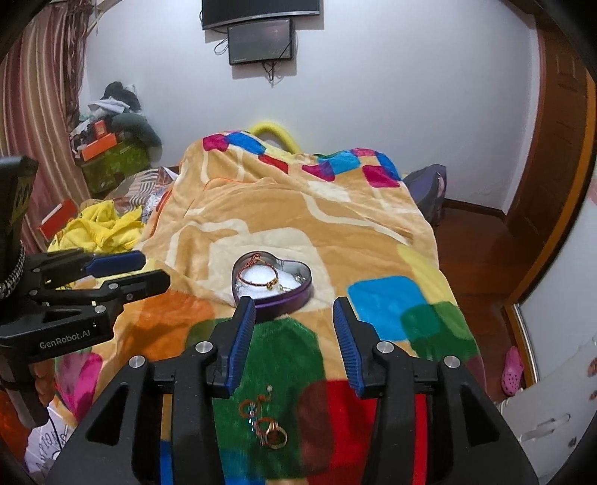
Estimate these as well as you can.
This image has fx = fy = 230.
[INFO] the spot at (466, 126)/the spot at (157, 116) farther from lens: The spot at (157, 116).
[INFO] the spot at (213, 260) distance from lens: 339 millimetres.
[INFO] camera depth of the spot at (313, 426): 160 millimetres.
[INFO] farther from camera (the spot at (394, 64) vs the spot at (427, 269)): The spot at (394, 64).
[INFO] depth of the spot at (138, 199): 915 millimetres.
